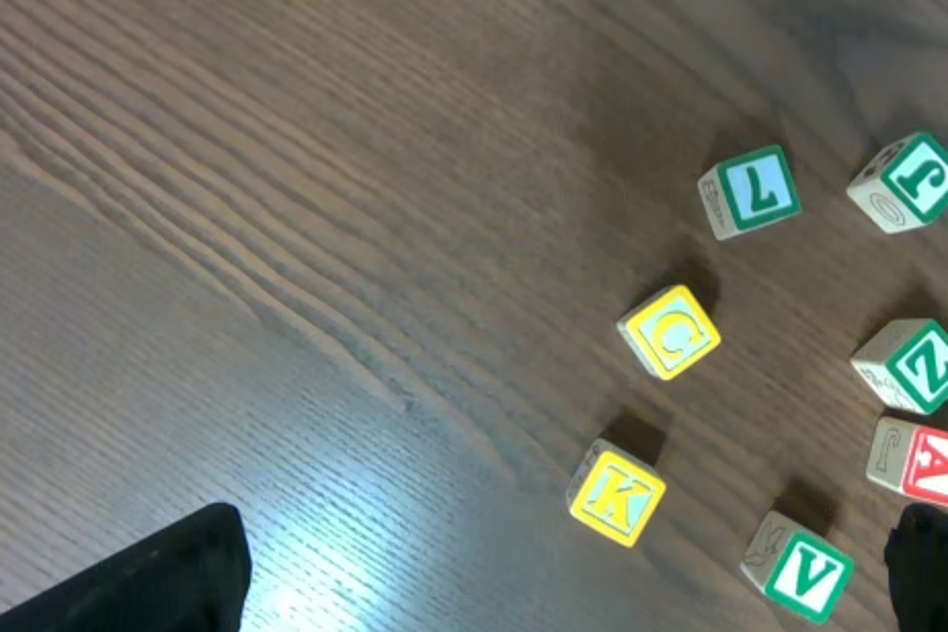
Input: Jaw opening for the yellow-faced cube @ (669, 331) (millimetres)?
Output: 33 mm
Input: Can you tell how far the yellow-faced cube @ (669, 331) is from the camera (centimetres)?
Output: 27.5 cm
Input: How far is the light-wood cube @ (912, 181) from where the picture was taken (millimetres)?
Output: 284 mm
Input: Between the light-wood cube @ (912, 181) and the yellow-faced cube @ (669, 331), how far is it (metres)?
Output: 0.124 m
